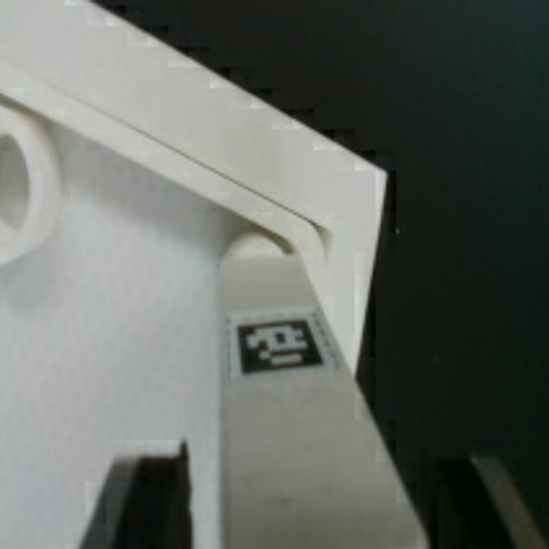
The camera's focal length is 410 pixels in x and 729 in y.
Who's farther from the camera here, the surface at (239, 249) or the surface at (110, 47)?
surface at (239, 249)
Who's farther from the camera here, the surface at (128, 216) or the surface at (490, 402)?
surface at (490, 402)
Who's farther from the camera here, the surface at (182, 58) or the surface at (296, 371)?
surface at (182, 58)
